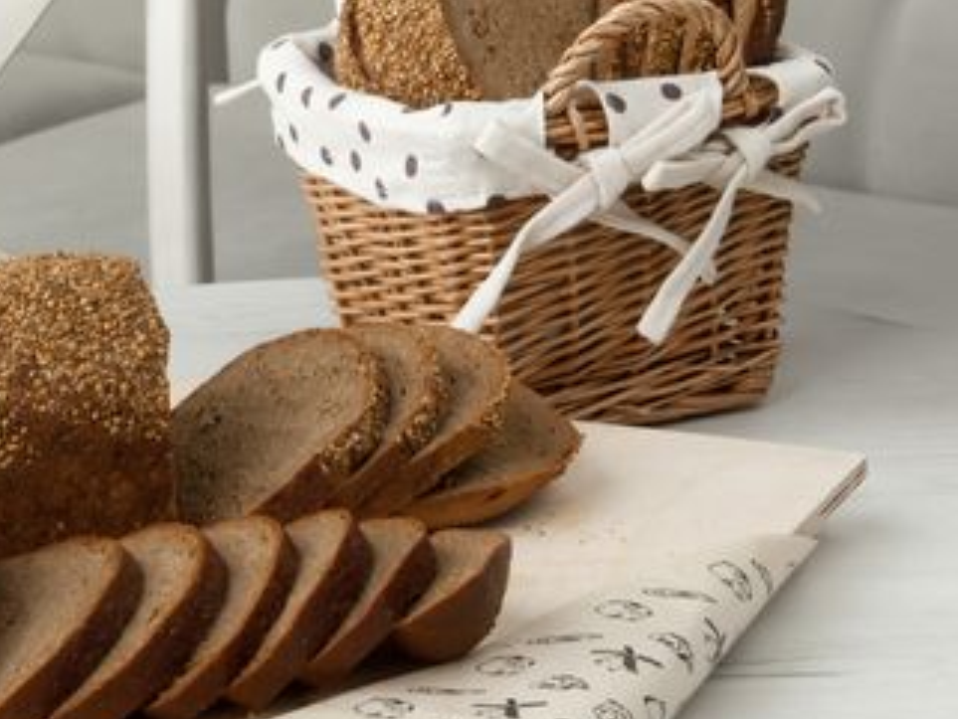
- width across the wicker basket at <586, 264>: 0.19 meters
- the basket with bread at <565, 132> camera range: 1.56 meters
- the white ribbon bow length: 0.18 meters
- the wicker basket at <586, 264> z-depth: 1.60 meters
